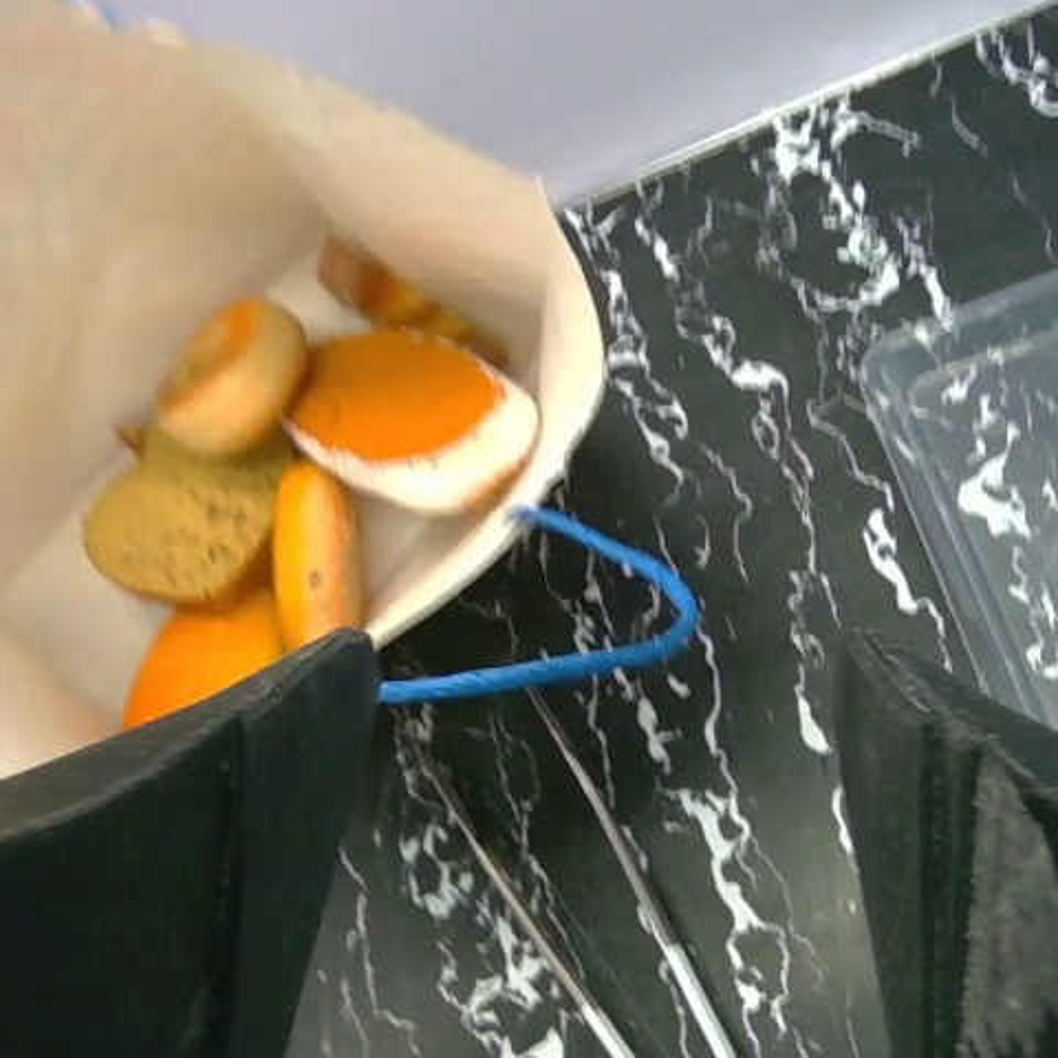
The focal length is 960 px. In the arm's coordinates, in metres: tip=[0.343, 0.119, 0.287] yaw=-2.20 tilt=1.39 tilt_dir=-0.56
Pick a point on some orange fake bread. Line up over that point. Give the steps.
Orange fake bread: at (408, 419)
Spot straight below the gripper: (862, 892)
Gap right in the picture ≈ -0.148 m
Gap up in the picture ≈ 0.180 m
Picture right, in the arm's axes = (cos(yaw), sin(yaw)) = (cos(-2.20), sin(-2.20)) = (-0.589, -0.808)
Picture up, in the arm's axes = (-sin(yaw), cos(yaw)) = (0.808, -0.589)
Move = gap right * picture right + gap up * picture up = -0.148 * (-0.589, -0.808) + 0.180 * (0.808, -0.589) = (0.233, 0.014) m
Target = tip + move = (0.343, 0.119) + (0.233, 0.014) = (0.576, 0.133) m
Length of the move = sqrt(0.233^2 + 0.014^2) = 0.233 m
Already lined up (within 0.02 m)? 0.233 >= 0.02, so no
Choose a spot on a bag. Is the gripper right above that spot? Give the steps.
Bag: at (31, 177)
Spot straight below the gripper: (862, 892)
Gap right in the picture ≈ -0.270 m
Gap up in the picture ≈ 0.261 m
Picture right, in the arm's axes = (cos(yaw), sin(yaw)) = (cos(-2.20), sin(-2.20)) = (-0.589, -0.808)
Picture up, in the arm's axes = (-sin(yaw), cos(yaw)) = (0.808, -0.589)
Move = gap right * picture right + gap up * picture up = -0.270 * (-0.589, -0.808) + 0.261 * (0.808, -0.589) = (0.370, 0.064) m
Target = tip + move = (0.343, 0.119) + (0.370, 0.064) = (0.713, 0.183) m
Length of the move = sqrt(0.370^2 + 0.064^2) = 0.375 m
Lined up (within 0.02 m)? 0.375 >= 0.02, so no
